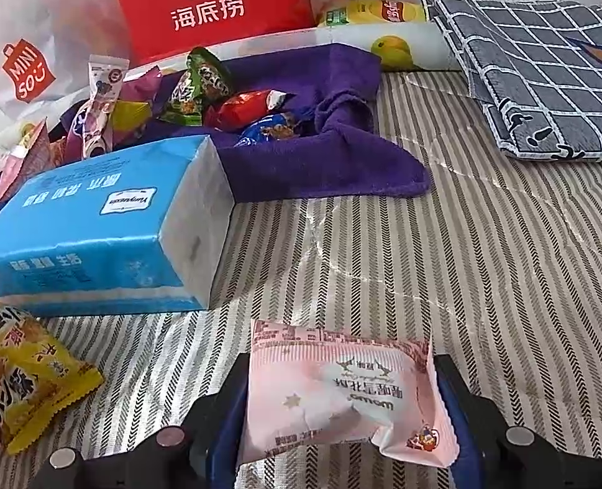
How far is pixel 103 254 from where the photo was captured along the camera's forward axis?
153 mm

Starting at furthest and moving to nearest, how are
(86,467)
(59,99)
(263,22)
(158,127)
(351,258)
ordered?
(59,99) → (263,22) → (158,127) → (351,258) → (86,467)

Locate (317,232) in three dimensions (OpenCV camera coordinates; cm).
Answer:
(0.9, -0.7, 21.2)

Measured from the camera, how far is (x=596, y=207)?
0.188 metres

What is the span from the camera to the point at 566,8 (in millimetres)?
314

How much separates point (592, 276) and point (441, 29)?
0.304m

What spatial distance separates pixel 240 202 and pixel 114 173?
86 mm

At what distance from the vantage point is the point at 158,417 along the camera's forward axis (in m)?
0.145

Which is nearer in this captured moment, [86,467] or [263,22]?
[86,467]

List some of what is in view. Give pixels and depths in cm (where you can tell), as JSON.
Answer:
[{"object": "grey checked cushion", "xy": [568, 77], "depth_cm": 25.3}, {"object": "purple towel", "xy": [313, 158], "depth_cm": 21.5}, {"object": "white plastic bag", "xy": [21, 40]}, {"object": "pale pink snack packet", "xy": [347, 394], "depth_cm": 9.2}]

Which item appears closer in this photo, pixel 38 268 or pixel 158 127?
pixel 38 268

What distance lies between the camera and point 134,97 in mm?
314

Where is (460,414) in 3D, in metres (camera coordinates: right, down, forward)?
(0.038, 0.042, 0.081)

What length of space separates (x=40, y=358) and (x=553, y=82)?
0.397m

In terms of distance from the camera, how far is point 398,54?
0.351 meters

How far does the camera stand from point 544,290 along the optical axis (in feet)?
0.515

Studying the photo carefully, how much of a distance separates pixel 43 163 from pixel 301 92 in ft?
0.790

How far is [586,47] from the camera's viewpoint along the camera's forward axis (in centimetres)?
28.5
